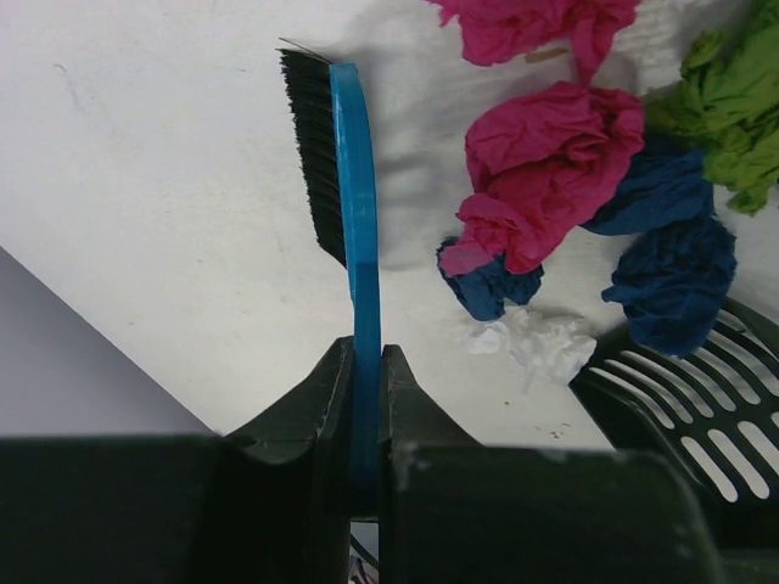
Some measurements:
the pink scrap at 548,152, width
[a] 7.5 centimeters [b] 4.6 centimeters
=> b
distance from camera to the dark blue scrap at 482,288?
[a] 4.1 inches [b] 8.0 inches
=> b
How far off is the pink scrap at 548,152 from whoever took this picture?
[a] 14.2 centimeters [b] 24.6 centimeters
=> a
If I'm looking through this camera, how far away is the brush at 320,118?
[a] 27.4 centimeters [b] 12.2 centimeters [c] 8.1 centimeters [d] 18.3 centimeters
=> d
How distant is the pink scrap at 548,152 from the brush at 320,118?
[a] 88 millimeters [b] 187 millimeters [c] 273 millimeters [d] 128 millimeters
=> a
